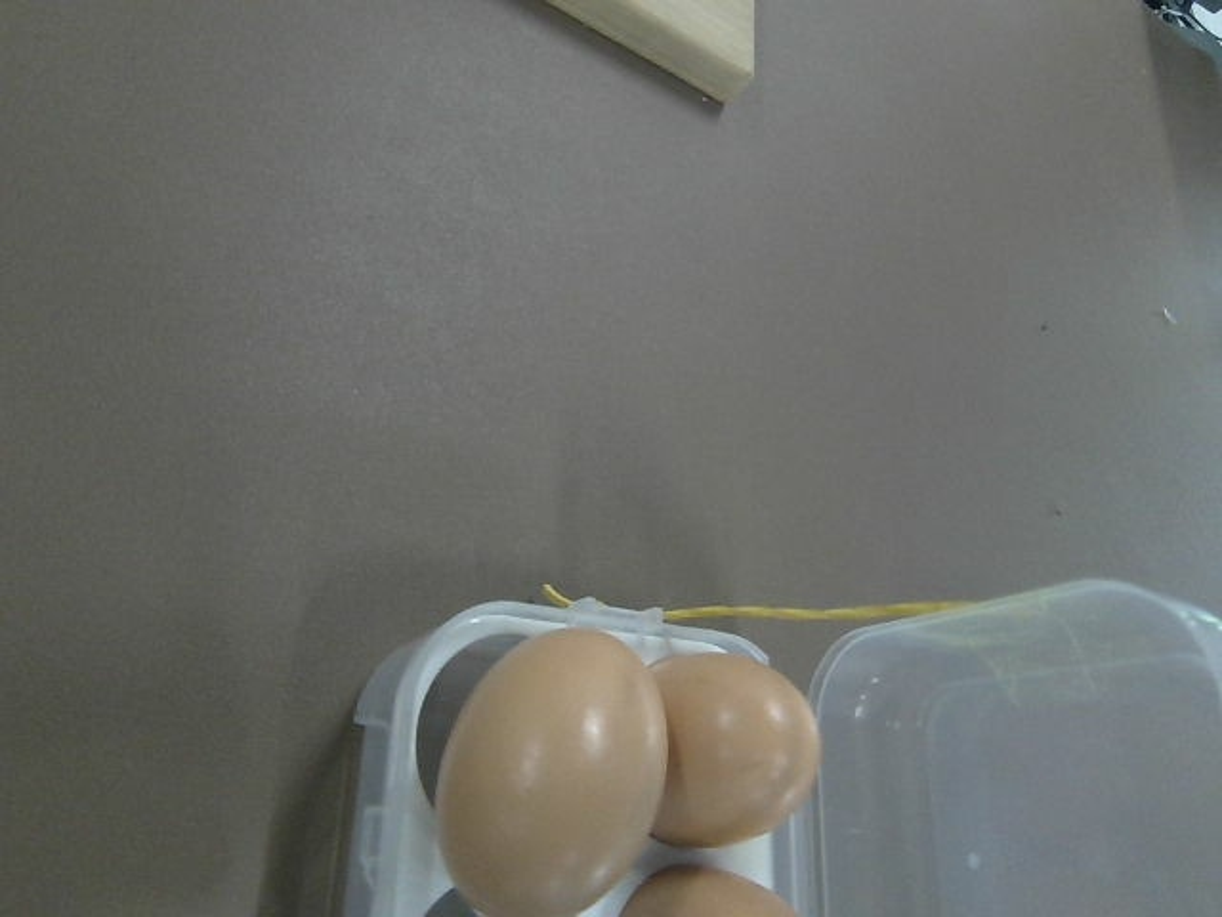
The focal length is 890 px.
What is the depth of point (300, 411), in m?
0.215
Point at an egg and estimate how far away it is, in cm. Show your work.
Location: (554, 759)
Opposite edges: (440, 772), (663, 772)
Apparent span = 663 - 440 = 223 px
Actual span ≈ 4.2 cm
Depth = focal length × actual span / apparent span = 890 × 4.2 / 223 = 16.8 cm
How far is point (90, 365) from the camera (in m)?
0.192
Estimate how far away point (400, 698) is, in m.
0.177
